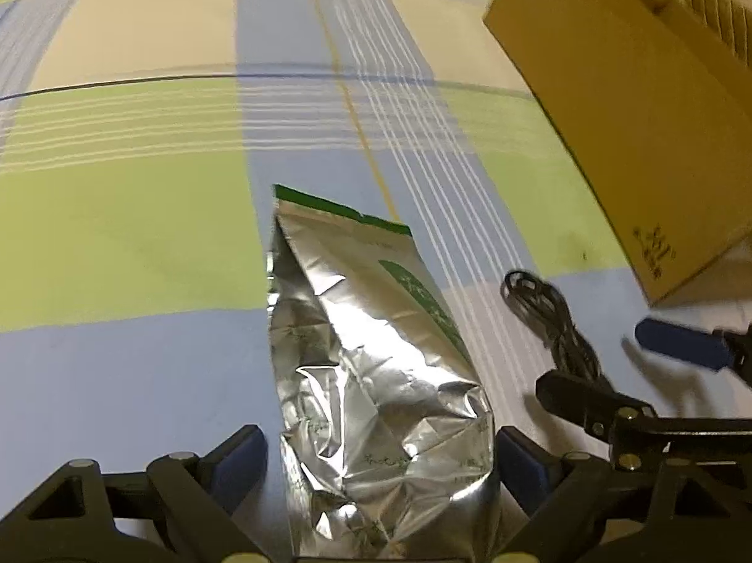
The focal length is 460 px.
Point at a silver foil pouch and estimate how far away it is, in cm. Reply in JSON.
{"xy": [388, 417], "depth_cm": 12.7}
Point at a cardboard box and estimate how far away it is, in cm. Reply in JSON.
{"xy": [710, 189], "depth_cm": 20.7}
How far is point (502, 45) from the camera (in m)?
0.371
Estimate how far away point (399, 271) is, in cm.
15.7
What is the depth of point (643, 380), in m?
0.240
